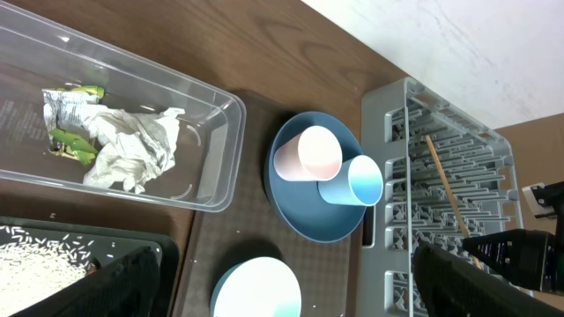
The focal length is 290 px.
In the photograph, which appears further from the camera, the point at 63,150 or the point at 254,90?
the point at 254,90

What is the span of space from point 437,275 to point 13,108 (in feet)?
1.27

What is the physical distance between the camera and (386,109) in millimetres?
547

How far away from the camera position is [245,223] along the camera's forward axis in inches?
15.93

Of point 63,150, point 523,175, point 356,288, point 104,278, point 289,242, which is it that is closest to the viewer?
point 104,278

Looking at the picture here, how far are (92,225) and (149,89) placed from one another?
6.41 inches

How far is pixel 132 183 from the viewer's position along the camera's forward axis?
31.7cm

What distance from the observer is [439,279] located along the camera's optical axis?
7.6 centimetres

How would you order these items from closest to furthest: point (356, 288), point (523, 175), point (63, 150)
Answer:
point (63, 150) < point (356, 288) < point (523, 175)

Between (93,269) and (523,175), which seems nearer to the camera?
(93,269)

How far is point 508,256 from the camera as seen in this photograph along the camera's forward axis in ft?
1.12

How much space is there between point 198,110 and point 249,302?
0.860 ft

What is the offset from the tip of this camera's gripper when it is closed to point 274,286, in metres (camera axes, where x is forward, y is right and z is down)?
(0.289, -0.012, 0.138)

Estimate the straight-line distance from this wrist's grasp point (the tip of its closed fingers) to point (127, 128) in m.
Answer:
0.26

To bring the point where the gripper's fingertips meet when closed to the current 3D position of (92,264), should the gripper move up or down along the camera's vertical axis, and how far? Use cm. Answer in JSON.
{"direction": "down", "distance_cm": 7.7}

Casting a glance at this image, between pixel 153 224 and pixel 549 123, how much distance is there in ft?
3.43

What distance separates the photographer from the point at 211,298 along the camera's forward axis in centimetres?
35.8

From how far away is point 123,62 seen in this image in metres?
0.28

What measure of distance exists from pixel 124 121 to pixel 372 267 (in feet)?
1.42

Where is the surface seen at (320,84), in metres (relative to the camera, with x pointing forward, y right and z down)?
(0.545, 0.069, -0.143)

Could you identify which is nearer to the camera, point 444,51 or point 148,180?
point 148,180

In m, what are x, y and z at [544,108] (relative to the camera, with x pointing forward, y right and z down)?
(0.787, 0.722, -0.141)

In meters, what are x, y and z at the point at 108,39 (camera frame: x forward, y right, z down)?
(0.352, -0.218, -0.149)

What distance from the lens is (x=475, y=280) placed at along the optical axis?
0.222 ft

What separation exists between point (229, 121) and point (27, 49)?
0.20m

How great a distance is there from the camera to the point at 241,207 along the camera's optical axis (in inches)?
15.93

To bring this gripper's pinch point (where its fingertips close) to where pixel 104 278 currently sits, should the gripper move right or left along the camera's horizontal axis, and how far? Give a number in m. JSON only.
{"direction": "left", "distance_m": 0.044}
